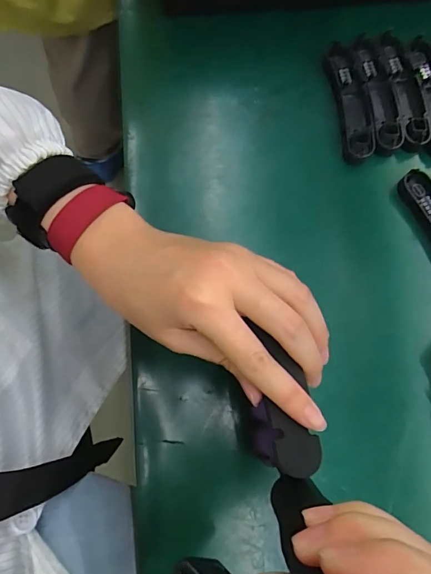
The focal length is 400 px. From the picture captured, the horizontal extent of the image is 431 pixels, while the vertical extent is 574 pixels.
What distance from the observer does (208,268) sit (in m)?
0.207

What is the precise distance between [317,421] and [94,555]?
0.248 meters

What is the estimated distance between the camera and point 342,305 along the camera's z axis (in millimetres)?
363

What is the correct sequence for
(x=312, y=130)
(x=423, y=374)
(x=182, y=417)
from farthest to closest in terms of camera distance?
(x=312, y=130) > (x=423, y=374) > (x=182, y=417)

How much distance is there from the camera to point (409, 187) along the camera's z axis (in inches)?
14.26

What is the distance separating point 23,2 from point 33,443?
0.586m

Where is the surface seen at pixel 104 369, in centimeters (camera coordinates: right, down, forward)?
(-11.5, 8.6, 41.5)

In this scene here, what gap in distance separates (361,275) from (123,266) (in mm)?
228

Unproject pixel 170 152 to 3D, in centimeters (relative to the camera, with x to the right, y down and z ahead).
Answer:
(-4.2, -12.5, 37.1)

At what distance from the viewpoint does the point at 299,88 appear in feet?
1.295

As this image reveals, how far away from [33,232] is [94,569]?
10.73 inches

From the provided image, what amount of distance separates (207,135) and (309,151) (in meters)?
0.097

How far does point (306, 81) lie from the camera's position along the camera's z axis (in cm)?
39.7

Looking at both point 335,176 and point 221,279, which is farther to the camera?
point 335,176

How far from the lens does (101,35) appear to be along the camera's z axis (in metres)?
0.662

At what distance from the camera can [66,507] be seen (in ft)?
1.137

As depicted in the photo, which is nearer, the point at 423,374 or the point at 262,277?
the point at 262,277

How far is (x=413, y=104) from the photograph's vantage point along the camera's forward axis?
14.97 inches

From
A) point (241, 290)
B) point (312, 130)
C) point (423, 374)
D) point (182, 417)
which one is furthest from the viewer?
point (312, 130)

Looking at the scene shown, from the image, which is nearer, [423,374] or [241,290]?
[241,290]

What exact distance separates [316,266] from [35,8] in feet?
1.790

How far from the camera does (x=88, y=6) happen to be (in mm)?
599

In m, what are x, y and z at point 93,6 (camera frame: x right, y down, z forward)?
(-0.182, -0.418, 0.596)
